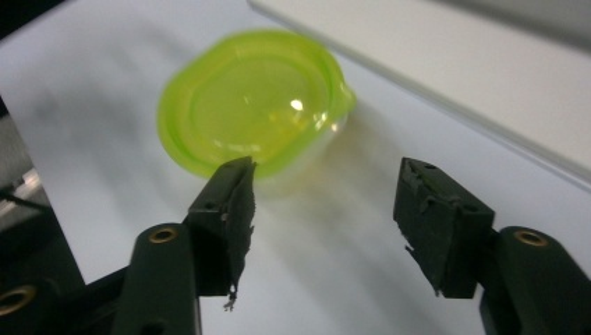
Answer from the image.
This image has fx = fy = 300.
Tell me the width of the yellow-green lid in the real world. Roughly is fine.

4 in

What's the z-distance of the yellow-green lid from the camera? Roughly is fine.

7 in

